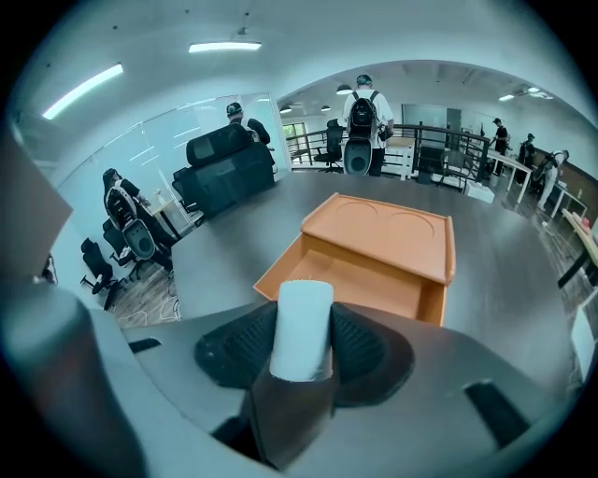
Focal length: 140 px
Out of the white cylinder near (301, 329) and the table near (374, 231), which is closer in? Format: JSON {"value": "white cylinder"}
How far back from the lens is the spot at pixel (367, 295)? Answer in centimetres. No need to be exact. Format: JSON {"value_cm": 21}
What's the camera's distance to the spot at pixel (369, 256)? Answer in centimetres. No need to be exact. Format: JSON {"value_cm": 21}
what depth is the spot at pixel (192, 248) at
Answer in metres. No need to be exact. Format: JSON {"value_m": 0.44}
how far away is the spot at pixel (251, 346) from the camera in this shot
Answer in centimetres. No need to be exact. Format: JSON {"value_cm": 8}
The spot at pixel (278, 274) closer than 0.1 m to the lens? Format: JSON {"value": false}
